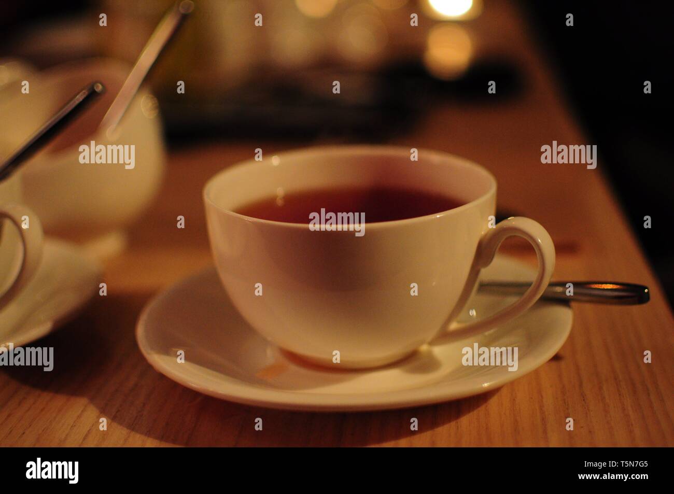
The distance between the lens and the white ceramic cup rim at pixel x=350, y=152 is 0.37 meters.
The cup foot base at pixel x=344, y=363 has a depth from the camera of 0.32 meters.
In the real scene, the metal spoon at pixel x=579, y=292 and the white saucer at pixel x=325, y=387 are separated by 0.09 meters, point to point.
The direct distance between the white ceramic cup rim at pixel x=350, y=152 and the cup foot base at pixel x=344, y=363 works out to 0.09 meters.
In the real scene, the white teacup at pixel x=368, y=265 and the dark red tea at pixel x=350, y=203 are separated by 0.07 meters, point to point.
